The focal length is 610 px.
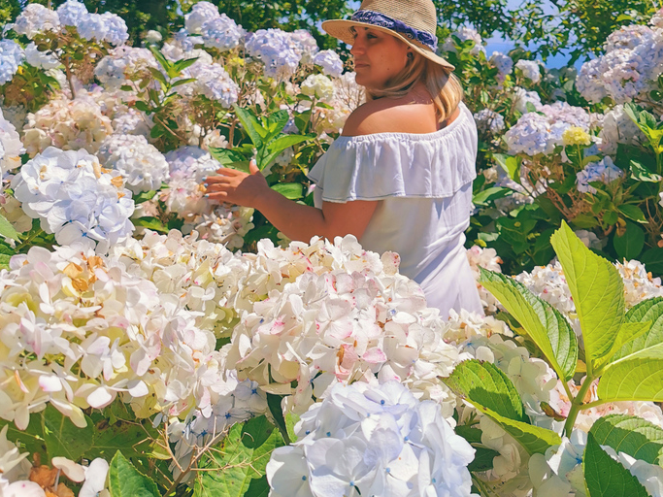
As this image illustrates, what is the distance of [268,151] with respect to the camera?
2314 mm

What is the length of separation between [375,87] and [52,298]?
172 centimetres

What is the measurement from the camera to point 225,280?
0.95 m

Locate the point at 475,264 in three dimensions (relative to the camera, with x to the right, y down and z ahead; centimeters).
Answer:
(62, 7, 262)

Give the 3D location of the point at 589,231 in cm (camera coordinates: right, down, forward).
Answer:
(128, -8, 301)

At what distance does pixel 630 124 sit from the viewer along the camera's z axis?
2843 mm

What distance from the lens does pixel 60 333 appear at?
570mm

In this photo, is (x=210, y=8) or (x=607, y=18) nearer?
(x=210, y=8)

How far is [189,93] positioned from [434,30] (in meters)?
1.05

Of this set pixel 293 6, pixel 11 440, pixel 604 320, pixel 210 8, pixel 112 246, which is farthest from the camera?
pixel 293 6

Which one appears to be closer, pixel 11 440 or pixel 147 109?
pixel 11 440

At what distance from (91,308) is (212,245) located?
483 mm

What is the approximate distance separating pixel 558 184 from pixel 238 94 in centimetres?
156

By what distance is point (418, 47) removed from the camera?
82.0 inches

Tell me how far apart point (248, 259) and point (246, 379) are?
8.4 inches

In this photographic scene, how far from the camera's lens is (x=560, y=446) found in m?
0.70

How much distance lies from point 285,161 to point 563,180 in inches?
53.4

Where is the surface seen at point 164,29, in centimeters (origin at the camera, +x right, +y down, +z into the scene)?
(-172, -226, 629)

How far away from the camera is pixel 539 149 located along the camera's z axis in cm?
280

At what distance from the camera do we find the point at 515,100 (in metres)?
4.18

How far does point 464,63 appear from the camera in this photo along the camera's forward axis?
4.46 metres

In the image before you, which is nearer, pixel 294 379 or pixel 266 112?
pixel 294 379

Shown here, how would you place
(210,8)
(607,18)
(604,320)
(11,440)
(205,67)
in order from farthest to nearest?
(607,18)
(210,8)
(205,67)
(604,320)
(11,440)
